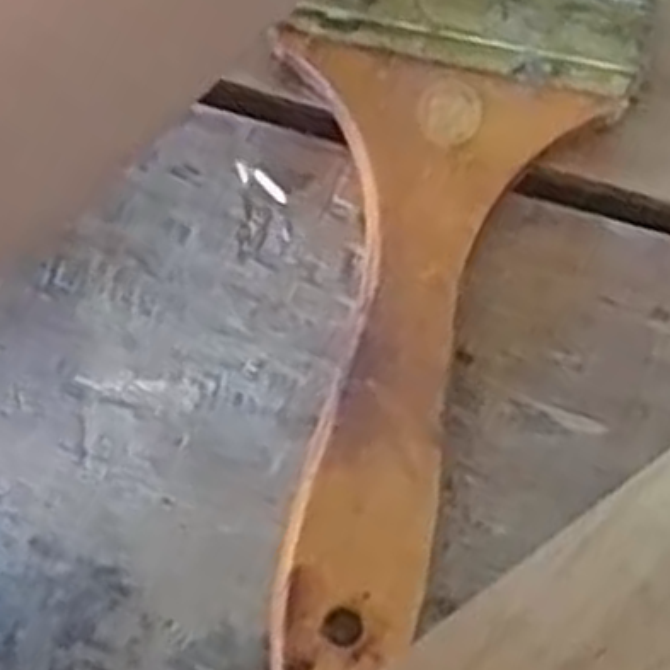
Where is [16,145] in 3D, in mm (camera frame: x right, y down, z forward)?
(-46, -27, 186)

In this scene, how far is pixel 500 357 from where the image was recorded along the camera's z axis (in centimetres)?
26.0

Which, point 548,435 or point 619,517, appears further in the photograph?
point 548,435

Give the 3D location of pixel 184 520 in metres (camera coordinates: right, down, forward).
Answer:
(-0.029, 0.036, 0.258)

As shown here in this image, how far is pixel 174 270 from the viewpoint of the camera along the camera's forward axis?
0.262m

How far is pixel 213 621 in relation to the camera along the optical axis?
25.6 cm

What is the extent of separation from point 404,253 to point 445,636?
0.074 m

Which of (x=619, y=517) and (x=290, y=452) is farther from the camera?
(x=290, y=452)

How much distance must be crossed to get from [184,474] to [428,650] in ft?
0.224

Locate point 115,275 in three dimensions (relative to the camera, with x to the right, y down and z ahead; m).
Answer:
(-0.044, -0.012, 0.261)

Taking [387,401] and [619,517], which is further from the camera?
[387,401]

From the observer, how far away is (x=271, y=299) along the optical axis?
10.27 inches

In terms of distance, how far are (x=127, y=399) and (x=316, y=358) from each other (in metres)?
0.038

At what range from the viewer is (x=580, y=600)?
0.682 ft

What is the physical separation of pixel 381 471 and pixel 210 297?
4.9 cm

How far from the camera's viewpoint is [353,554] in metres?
0.247

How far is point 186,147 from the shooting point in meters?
0.265

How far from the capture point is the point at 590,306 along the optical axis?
10.24 inches

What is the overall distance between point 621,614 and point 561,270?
79 millimetres

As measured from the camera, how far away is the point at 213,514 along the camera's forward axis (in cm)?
25.8

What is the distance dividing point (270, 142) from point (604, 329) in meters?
0.077
